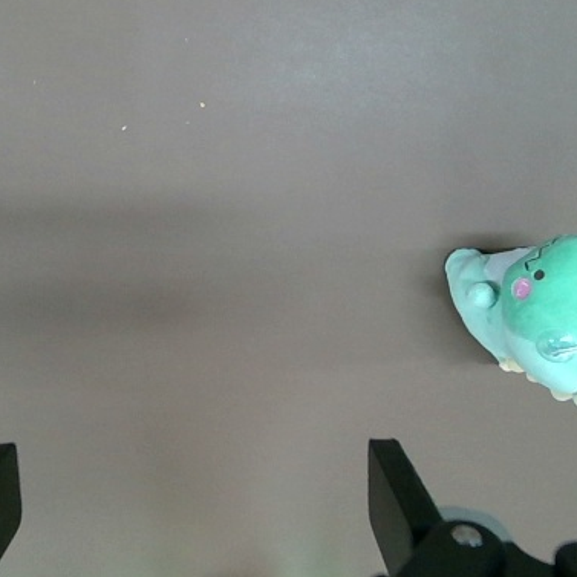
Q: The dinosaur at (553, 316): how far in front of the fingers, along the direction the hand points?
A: ~27.3 cm
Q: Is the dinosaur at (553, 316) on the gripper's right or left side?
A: right
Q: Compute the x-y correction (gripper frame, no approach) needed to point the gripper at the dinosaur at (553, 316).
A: right: 25.3 cm; down: 3.2 cm
